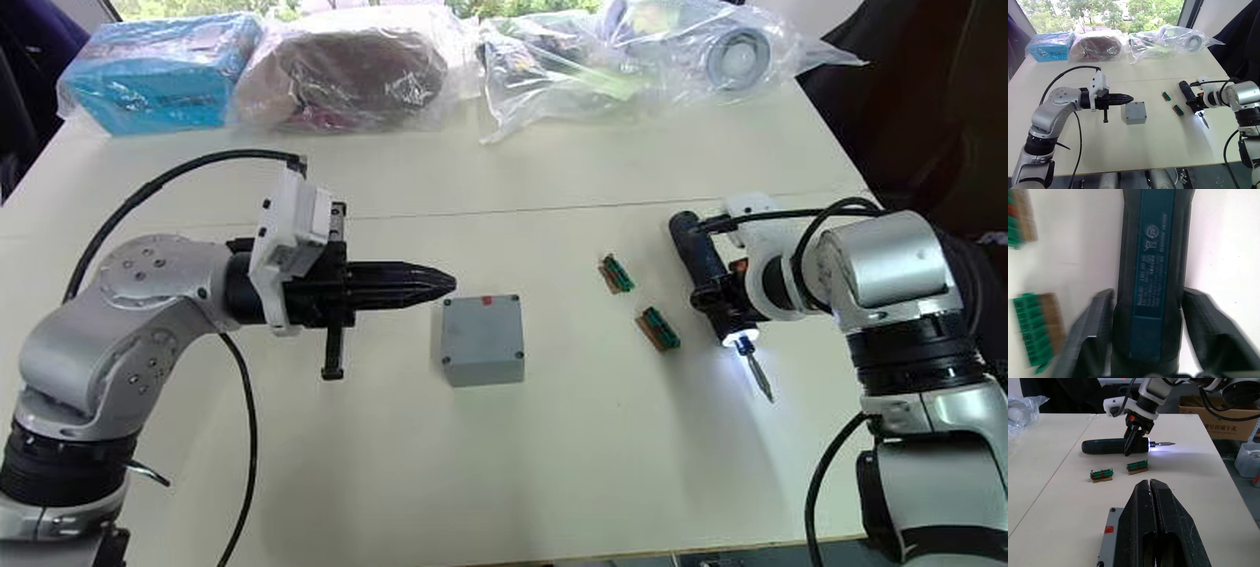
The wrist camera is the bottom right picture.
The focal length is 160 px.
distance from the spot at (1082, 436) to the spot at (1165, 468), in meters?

The distance is about 0.287 m.

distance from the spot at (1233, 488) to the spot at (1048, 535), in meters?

The distance is about 0.343 m.

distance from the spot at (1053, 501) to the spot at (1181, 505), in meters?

The distance is about 0.288 m.

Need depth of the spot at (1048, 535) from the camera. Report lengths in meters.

The depth is 0.243 m.

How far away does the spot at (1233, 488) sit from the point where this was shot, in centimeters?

The depth is 30.0 cm.

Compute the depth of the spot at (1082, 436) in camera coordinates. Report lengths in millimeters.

About 481 mm.

